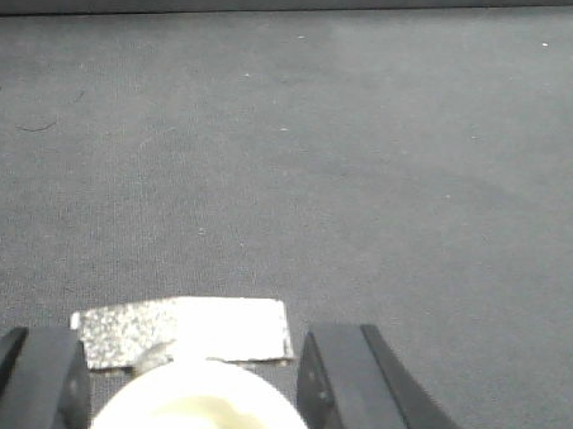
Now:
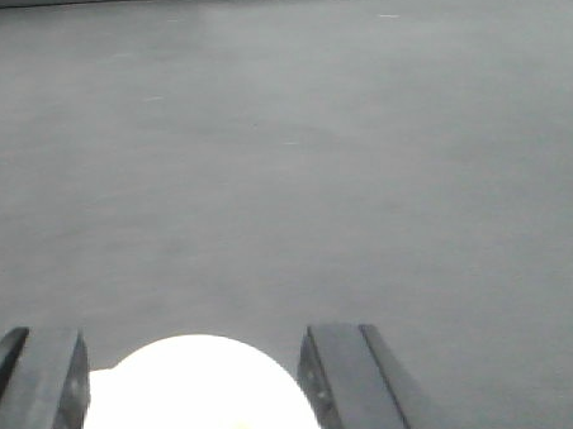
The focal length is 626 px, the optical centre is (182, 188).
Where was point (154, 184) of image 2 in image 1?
[285, 230]
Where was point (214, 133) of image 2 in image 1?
[350, 172]
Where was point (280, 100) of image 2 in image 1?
[424, 137]
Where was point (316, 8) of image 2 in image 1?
[457, 29]
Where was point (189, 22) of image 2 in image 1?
[314, 38]
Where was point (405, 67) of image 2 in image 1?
[569, 107]
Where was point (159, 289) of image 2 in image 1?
hidden
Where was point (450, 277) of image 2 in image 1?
out of view
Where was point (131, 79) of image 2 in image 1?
[253, 101]
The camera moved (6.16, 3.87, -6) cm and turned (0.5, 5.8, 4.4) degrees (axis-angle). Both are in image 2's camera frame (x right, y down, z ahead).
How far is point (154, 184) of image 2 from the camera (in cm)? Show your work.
Match in image 1: (285, 230)
Lens distortion: small
Corrected for the turn = (285, 230) rotated by (-0.5, -5.8, -4.4) degrees = (224, 229)
Parallax in x = 224 - 154 = 70 px
Pixels from centre = 224 - 182 = 42 px
Depth = (focal length * move right - pixels from centre * move ahead) / parallax = (626 * 6.16 - 42 * (-6)) / 70 = (3856.16 - (-252)) / 70 = 4108.16 / 70 = 58.7 cm
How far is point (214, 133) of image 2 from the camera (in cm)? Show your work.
Match in image 1: (350, 172)
Lens distortion: small
Corrected for the turn = (350, 172) rotated by (-0.5, -5.8, -4.4) degrees = (282, 168)
Parallax in x = 282 - 214 = 68 px
Pixels from centre = 282 - 182 = 100 px
Depth = (focal length * move right - pixels from centre * move ahead) / parallax = (626 * 6.16 - 100 * (-6)) / 68 = (3856.16 - (-600)) / 68 = 4456.16 / 68 = 65.5 cm
